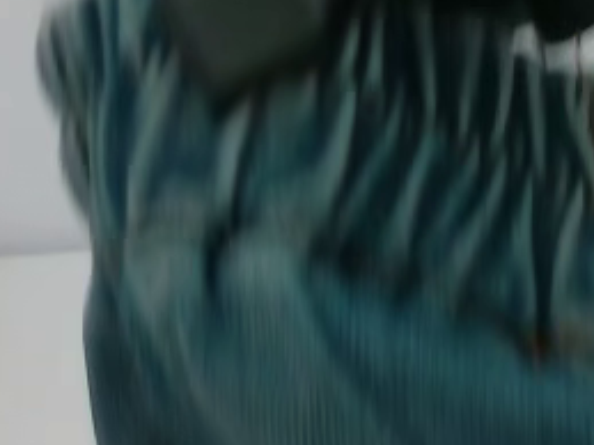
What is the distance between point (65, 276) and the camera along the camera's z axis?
0.989 meters

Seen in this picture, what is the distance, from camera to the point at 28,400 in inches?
26.33

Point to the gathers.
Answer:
(393, 136)

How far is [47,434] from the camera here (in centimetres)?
61.3

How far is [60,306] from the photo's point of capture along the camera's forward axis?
2.908ft

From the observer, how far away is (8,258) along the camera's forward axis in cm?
105.8
